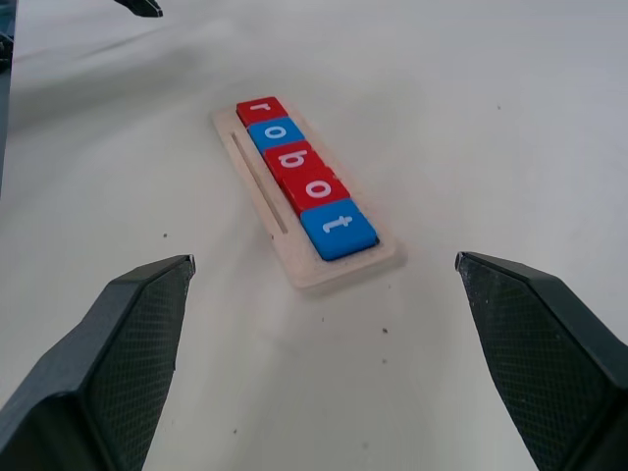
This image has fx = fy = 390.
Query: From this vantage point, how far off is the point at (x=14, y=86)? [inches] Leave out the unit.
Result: 13.1
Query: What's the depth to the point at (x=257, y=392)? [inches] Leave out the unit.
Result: 6.2
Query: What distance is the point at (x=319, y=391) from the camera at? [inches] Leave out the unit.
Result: 6.1
